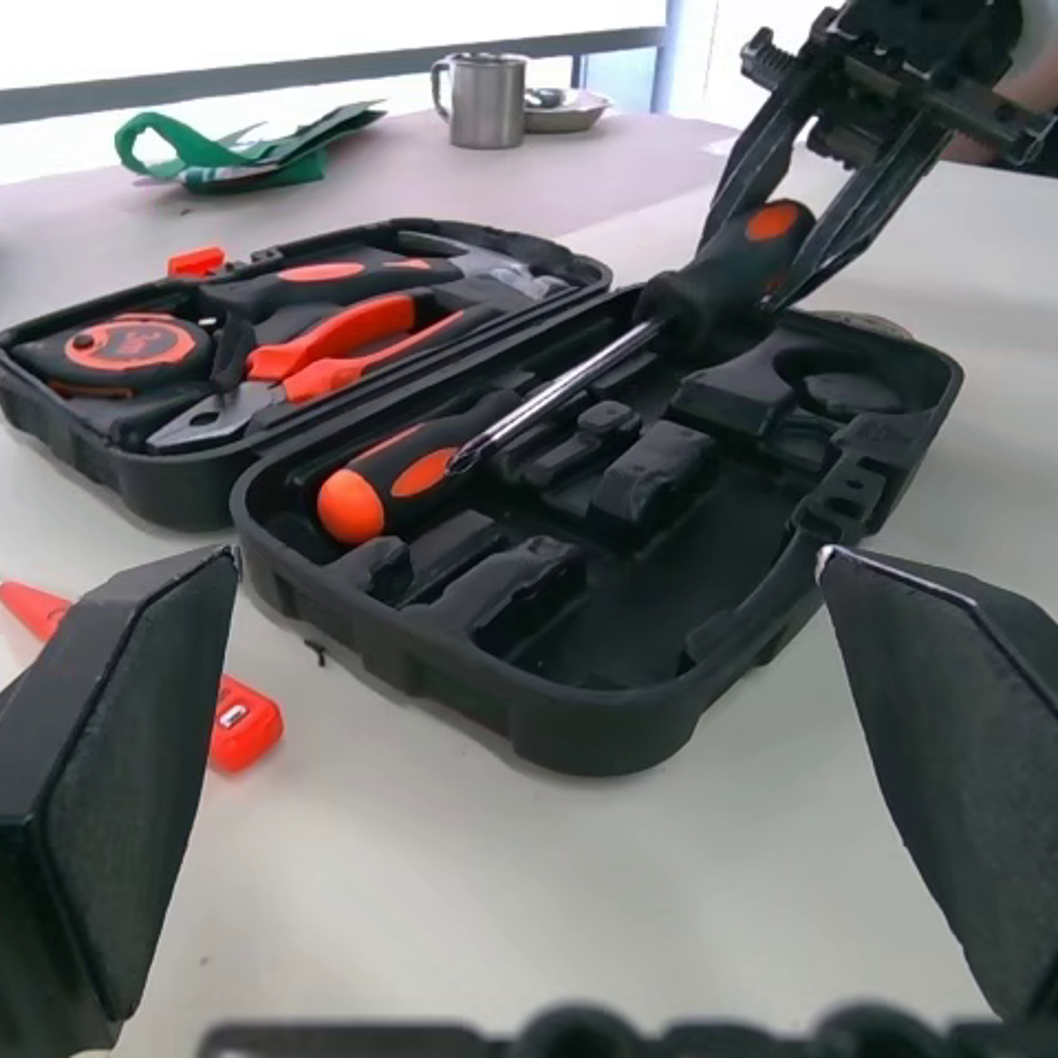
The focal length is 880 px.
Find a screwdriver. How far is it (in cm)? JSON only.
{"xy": [391, 483], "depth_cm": 25.4}
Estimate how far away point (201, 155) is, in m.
0.576
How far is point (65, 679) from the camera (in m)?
0.069
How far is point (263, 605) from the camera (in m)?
0.244
